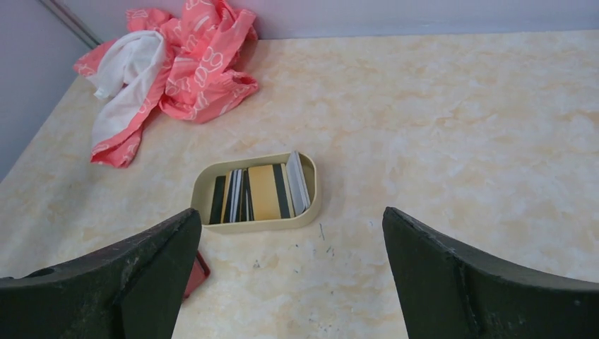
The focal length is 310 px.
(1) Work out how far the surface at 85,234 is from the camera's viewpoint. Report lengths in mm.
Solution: 527mm.
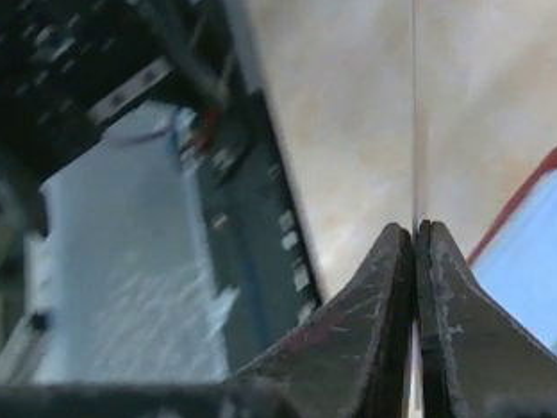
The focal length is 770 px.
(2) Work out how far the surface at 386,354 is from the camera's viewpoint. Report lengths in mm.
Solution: 86mm.
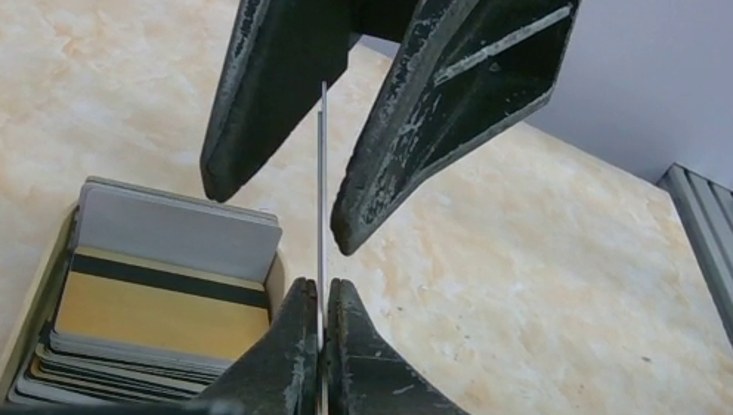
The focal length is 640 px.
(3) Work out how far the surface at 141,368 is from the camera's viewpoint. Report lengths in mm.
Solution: 240mm.
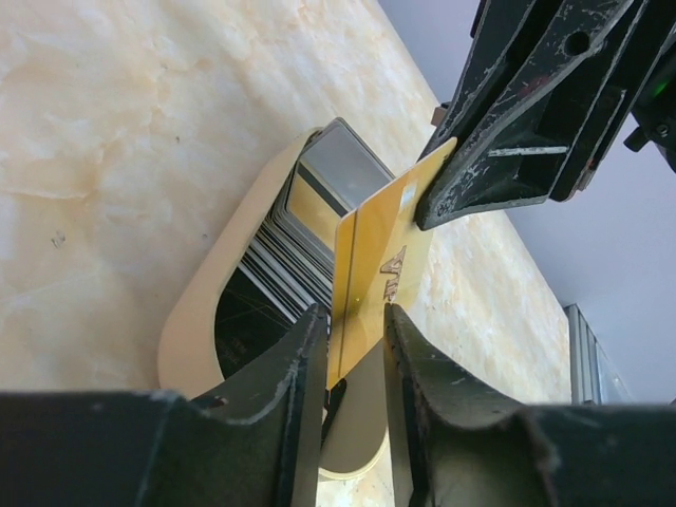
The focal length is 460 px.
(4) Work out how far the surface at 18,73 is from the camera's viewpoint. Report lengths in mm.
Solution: 187mm.
